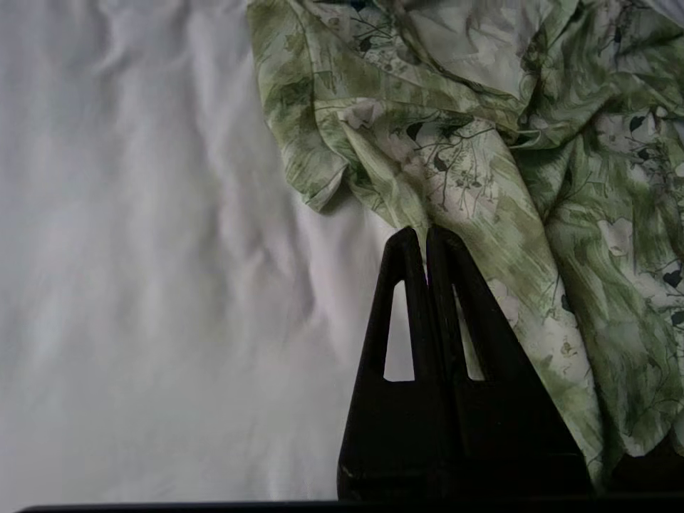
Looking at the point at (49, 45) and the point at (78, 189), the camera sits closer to the point at (78, 189).
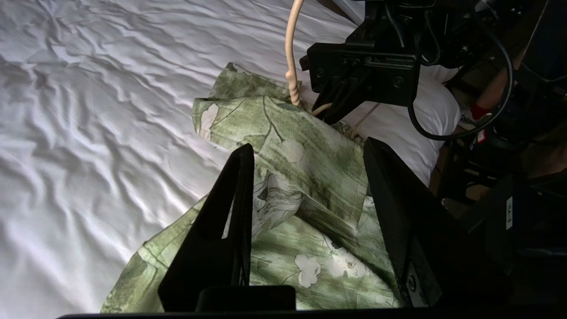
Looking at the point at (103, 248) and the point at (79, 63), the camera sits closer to the point at (103, 248).
